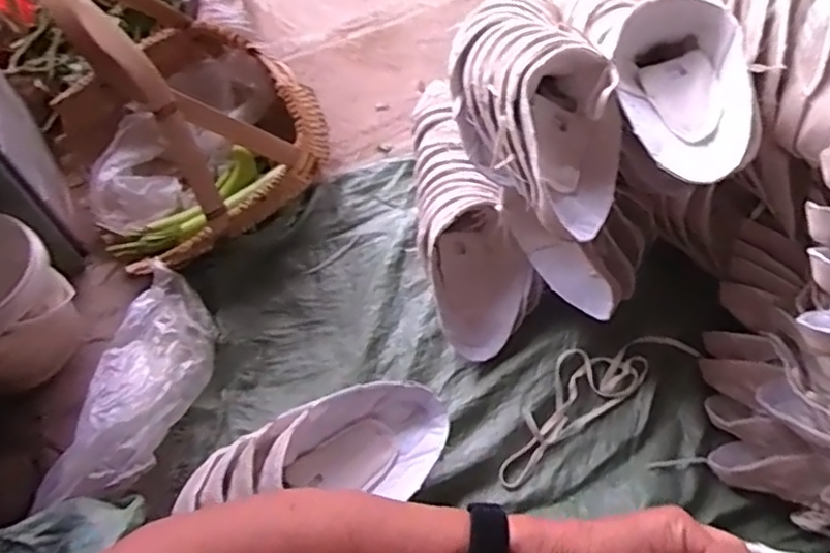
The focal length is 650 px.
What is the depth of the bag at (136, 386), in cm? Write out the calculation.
Edge pixels: (163, 262), (31, 513)
Actual span ≈ 36.4 cm
Apparent span = √((163 - 31)² + (513 - 262)²) = 284 px
Depth = focal length × actual span / apparent span = 650 × 36.4 / 284 = 83.3 cm
